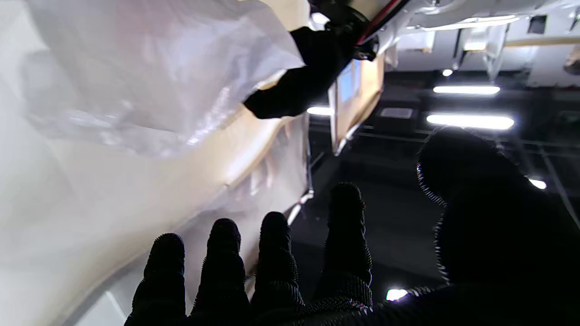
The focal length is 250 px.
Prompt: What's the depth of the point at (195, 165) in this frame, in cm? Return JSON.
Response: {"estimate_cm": 58.1}

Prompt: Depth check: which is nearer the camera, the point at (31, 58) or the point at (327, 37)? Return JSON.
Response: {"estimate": "point at (327, 37)"}

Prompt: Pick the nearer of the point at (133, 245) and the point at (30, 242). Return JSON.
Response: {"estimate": "point at (30, 242)"}

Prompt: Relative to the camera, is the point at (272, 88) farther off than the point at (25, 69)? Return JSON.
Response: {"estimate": false}

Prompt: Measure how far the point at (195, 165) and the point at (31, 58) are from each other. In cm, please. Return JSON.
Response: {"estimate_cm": 32.3}

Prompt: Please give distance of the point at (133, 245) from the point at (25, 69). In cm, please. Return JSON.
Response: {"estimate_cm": 33.5}

